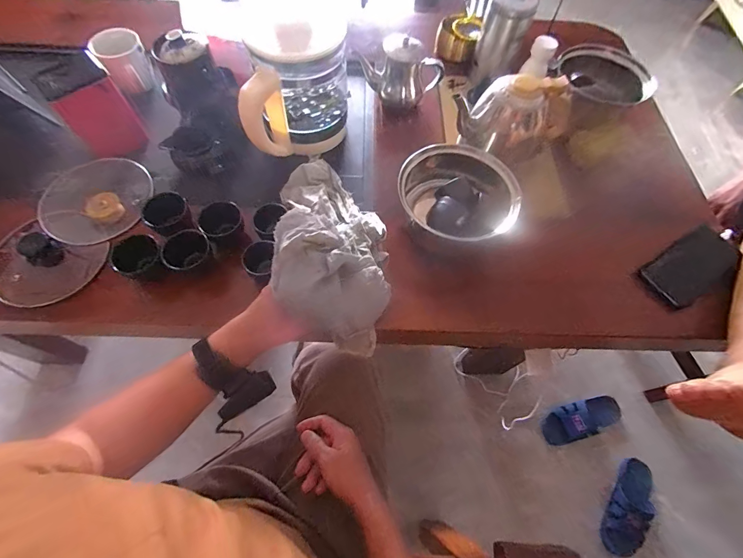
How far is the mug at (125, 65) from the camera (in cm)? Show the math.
Opposite edges: (102, 30), (151, 90)
Actual size across the line of sight ≈ 14.6 cm
Size in the image = √((151 - 102)² + (90 - 30)²) = 77 px
Focal length ≈ 360 px
Distance from the camera = focal length · actual size / size in the image = 360 · 14.6 / 77 = 68.3 cm
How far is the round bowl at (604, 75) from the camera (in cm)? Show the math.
Opposite edges: (558, 57), (654, 93)
Actual size across the line of sight ≈ 18.3 cm
Size in the image = √((654 - 558)² + (93 - 57)²) = 103 px
Distance from the camera = focal length · actual size / size in the image = 360 · 18.3 / 103 = 64.0 cm
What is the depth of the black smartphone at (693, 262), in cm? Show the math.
Opposite edges: (654, 297), (729, 239)
Actual size across the line of sight ≈ 14.6 cm
Size in the image = √((729 - 654)² + (297 - 239)²) = 95 px
Distance from the camera = focal length · actual size / size in the image = 360 · 14.6 / 95 = 55.3 cm
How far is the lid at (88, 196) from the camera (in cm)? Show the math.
Opposite edges: (38, 221), (153, 181)
Actual size across the line of sight ≈ 18.7 cm
Size in the image = √((153 - 38)² + (221 - 181)²) = 122 px
Distance from the camera = focal length · actual size / size in the image = 360 · 18.7 / 122 = 55.2 cm
